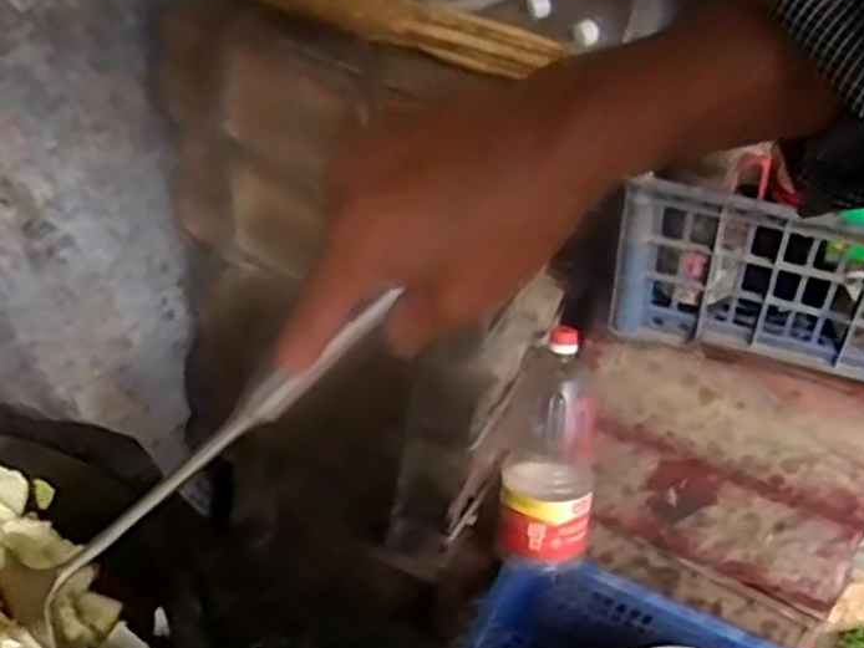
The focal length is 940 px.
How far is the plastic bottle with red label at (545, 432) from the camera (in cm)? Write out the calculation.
Edges: (559, 324), (540, 567)
True size ≈ 30.5 cm
Size in pixels = √((559 − 540)² + (567 − 324)²) = 244 px
Distance = focal length × true size / size in pixels = 940 × 30.5 / 244 = 117.5 cm
